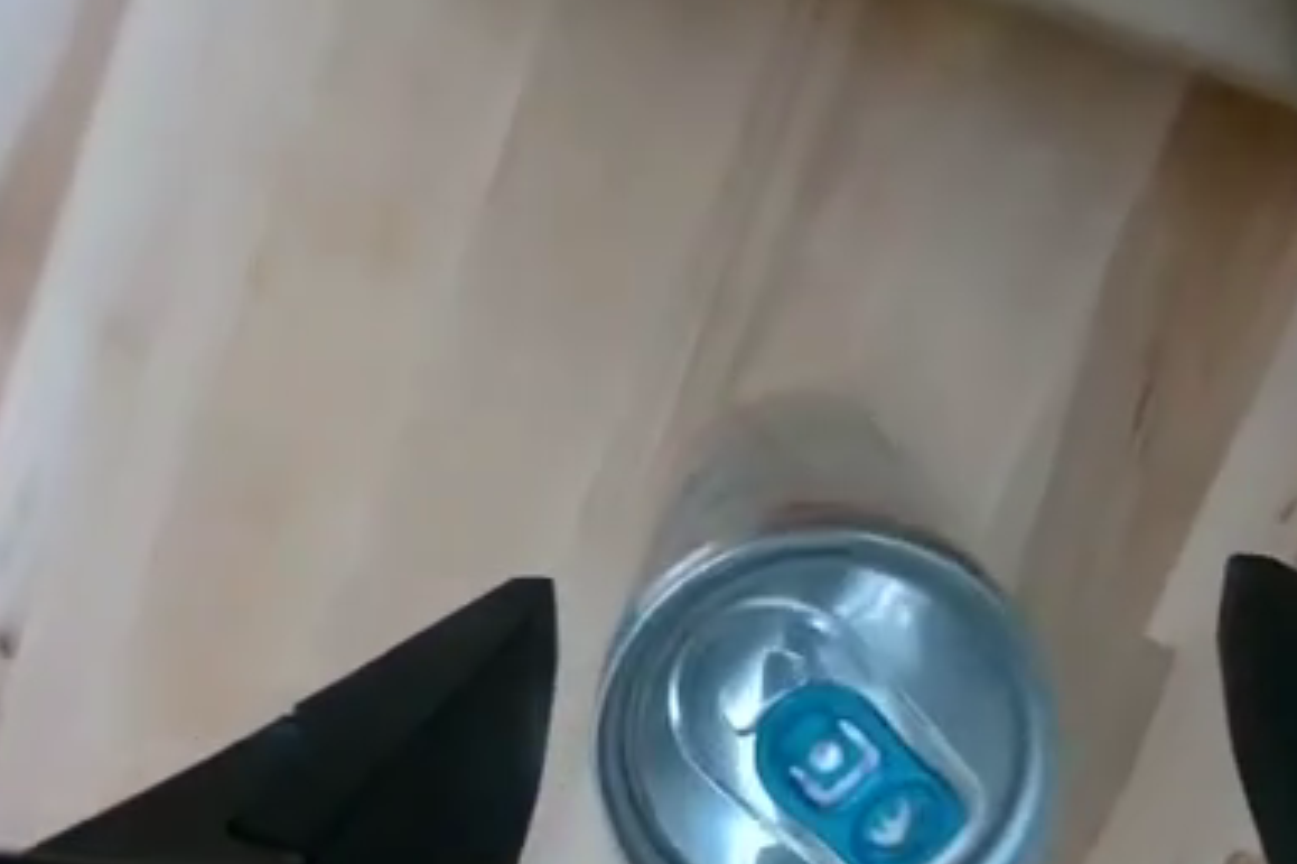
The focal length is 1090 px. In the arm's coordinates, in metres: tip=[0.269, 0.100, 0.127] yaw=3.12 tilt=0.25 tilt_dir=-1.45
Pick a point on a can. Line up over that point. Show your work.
Can: pixel (821, 727)
Spot straight below the gripper: (833, 579)
Gap right in the picture ≈ -0.002 m
Gap up in the picture ≈ -0.017 m
Picture right, in the arm's axes = (cos(yaw), sin(yaw)) = (cos(3.12), sin(3.12)) = (-1.000, 0.022)
Picture up, in the arm's axes = (-sin(yaw), cos(yaw)) = (-0.022, -1.000)
Move = gap right × picture right + gap up × picture up = -0.002 × (-1.000, 0.022) + (-0.017) × (-0.022, -1.000) = (0.002, 0.017) m
Goal = tip + move = (0.269, 0.100) + (0.002, 0.017) = (0.271, 0.117) m
Distance to move = √(0.002² + 0.017²) = 0.017 m
Lined up before the move (within 0.02 m)? 0.017 < 0.02, so yes
